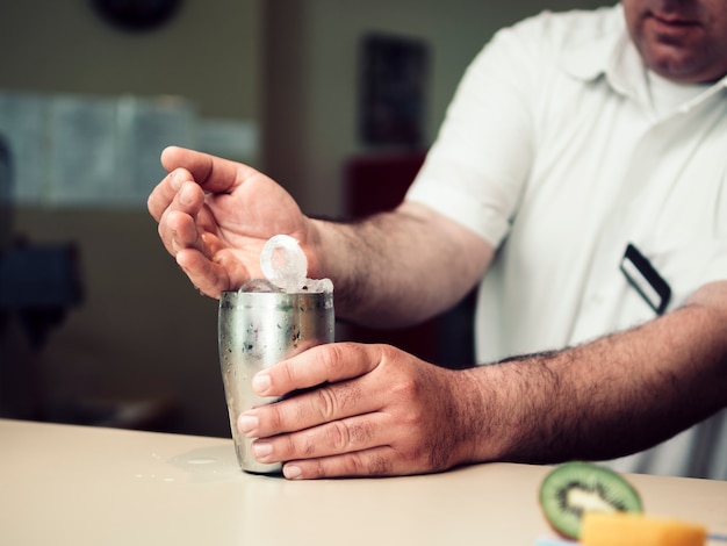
Query: I need to know which of the kiwi slice at pixel (584, 495) and the point at (257, 214) is farther from the camera.
Result: point at (257, 214)
Query: Distance of the point at (616, 408) from the lens (meters)? Just the number.
Result: 0.990
Query: Depth to the ice cube at pixel (283, 263), please. I need it in meters. Just the number.
Result: 0.870
Query: In the actual world, the ice cube at pixel (283, 263) is how far from the kiwi slice at pixel (584, 495) (meters)? Just the number.
Result: 0.269
Query: Where along the depth axis is the point at (606, 49), counting from the camera (meters)? Just the number.
Result: 1.299
Query: The point at (426, 445) — depth (meters)? Just the number.
Result: 0.863
Query: What's the spatial distance between the point at (257, 214) and the point at (606, 49) (meters)? Just the number.
Result: 0.462
